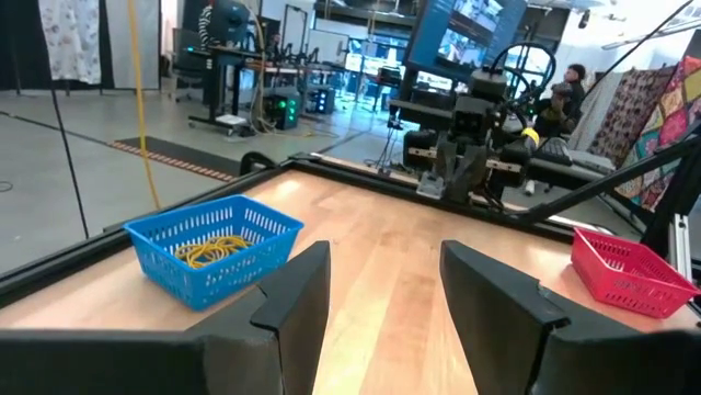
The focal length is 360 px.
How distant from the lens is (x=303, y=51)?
16.100 ft

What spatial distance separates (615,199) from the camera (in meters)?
3.454

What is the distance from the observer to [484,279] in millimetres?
78

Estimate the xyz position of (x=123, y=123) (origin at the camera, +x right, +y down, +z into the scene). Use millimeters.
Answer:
(-2575, -869, 3934)

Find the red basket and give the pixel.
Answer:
(630,269)

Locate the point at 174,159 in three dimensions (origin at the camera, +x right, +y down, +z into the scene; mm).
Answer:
(-1602, -372, 3166)

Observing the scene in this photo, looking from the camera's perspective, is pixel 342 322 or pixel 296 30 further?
pixel 296 30

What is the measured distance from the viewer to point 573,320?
60mm

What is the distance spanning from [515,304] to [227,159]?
3.619 metres

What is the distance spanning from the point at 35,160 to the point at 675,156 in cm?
352.1

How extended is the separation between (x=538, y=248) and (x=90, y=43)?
608.3 cm

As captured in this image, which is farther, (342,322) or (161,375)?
(342,322)

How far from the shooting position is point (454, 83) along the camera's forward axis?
135.4cm

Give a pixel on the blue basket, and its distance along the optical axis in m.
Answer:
(214,247), 0.411 m

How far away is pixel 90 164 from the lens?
2.728 meters

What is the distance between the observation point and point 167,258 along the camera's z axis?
313 millimetres

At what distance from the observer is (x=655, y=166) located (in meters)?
0.596

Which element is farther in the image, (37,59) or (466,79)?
(37,59)

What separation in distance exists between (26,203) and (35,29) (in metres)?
3.377
